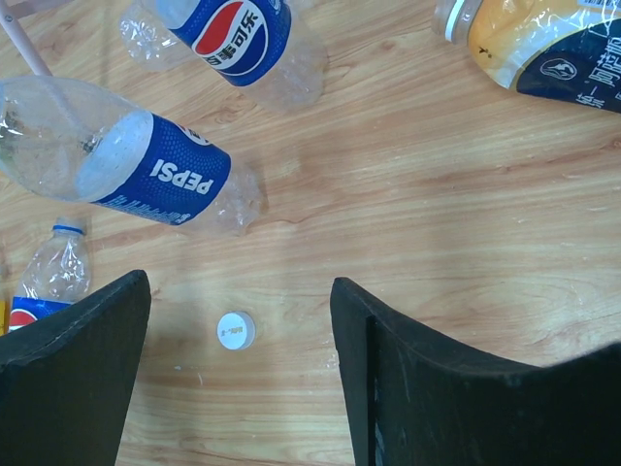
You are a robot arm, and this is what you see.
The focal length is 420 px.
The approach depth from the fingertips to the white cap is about 0.07 metres.
